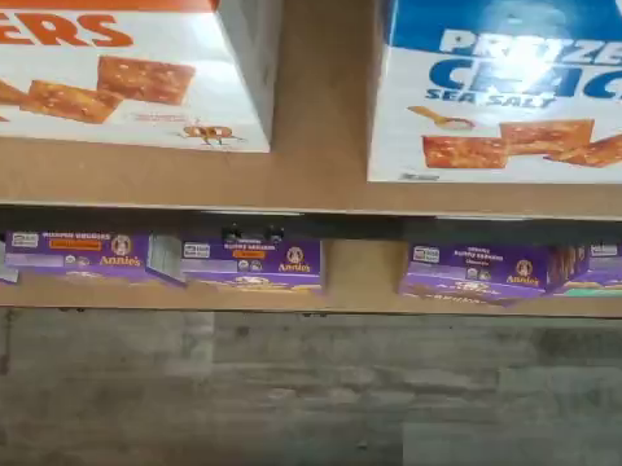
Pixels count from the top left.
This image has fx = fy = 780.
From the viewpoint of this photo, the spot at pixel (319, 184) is thirty-two centimetres away.
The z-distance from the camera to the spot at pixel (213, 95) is twenty-five centimetres.
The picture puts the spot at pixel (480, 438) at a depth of ninety-eight centimetres.
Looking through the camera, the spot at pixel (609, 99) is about twenty-one centimetres away.
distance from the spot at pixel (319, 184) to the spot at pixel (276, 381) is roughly seventy-three centimetres
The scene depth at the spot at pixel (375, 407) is one hundred centimetres.
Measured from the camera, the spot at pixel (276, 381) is one hundred one centimetres away.
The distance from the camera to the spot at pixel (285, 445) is one hundred centimetres.
